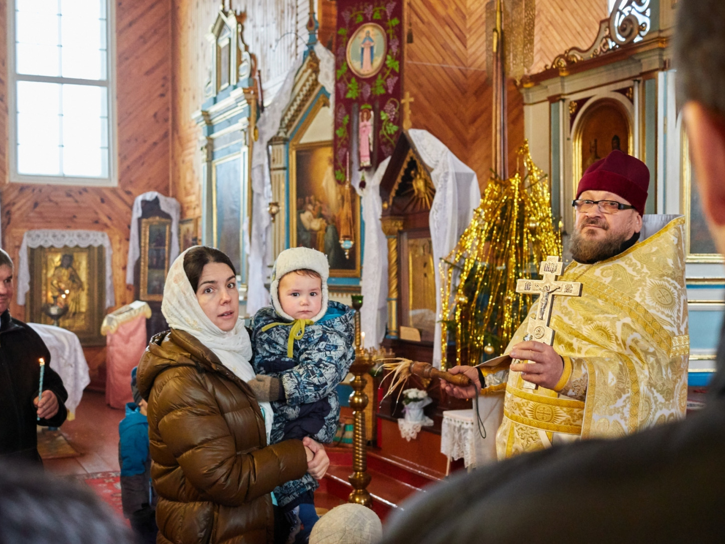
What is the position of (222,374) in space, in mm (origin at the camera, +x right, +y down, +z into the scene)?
(-450, 329, 2466)

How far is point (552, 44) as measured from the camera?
27.8 feet

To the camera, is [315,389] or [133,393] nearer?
[315,389]

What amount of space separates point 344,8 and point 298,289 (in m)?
5.84

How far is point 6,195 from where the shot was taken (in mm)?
13004

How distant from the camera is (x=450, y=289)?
242 inches

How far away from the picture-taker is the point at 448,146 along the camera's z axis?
26.0 ft

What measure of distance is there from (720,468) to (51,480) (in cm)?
43

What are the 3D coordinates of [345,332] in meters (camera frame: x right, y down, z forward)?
(-0.07, 0.23, 2.96)

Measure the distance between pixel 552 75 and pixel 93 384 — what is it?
337 inches

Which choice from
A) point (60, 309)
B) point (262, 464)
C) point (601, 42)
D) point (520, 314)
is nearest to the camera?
point (262, 464)

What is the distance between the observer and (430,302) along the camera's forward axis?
703 centimetres

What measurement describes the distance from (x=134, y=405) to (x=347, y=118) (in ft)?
15.5

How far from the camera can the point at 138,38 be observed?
46.6 ft

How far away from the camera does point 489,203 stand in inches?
222

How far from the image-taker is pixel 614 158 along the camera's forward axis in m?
3.14

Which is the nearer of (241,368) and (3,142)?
(241,368)

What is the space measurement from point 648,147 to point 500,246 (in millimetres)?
1722

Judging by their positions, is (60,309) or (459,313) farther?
(60,309)

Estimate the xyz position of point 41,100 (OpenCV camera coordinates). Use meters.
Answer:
(-5.77, -3.07, 13.77)

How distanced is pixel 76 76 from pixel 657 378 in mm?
13527

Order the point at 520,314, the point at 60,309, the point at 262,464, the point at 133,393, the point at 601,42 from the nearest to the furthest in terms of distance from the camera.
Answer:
the point at 262,464 → the point at 133,393 → the point at 520,314 → the point at 601,42 → the point at 60,309

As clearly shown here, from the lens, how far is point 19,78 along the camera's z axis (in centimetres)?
1345
